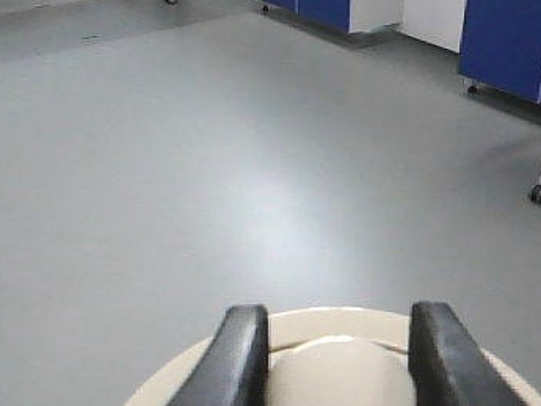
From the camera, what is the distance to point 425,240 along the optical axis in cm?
209.6

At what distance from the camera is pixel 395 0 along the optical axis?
358.4 centimetres

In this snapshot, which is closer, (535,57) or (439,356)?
(439,356)

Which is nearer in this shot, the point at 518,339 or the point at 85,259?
the point at 518,339

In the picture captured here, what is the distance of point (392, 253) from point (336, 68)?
148.4 centimetres

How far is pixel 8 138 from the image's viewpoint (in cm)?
267.8

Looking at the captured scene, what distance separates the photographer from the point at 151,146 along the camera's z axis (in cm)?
262.8

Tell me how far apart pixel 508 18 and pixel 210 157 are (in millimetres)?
1194

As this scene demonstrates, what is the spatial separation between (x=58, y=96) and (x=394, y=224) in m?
1.512

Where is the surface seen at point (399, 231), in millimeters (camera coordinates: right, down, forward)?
(356, 79, 2138)

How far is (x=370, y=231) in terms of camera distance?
7.015 feet

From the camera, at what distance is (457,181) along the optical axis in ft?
7.876

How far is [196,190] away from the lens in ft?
7.710

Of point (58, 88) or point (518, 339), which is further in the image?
point (58, 88)

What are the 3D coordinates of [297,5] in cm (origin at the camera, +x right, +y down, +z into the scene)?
(12.9, -97.0, 376.7)

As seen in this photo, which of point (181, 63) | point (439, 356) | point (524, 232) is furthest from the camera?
point (181, 63)

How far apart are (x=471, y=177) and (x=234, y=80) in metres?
1.178

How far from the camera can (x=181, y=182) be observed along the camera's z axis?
7.878 feet

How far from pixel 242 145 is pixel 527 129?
1.048m

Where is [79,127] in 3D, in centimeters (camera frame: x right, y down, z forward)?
(-66.3, -26.4, 275.7)

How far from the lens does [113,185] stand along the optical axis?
2.381 meters

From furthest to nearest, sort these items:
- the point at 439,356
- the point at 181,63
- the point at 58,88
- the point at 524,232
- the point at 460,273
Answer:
the point at 181,63
the point at 58,88
the point at 524,232
the point at 460,273
the point at 439,356

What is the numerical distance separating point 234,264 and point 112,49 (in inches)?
73.42
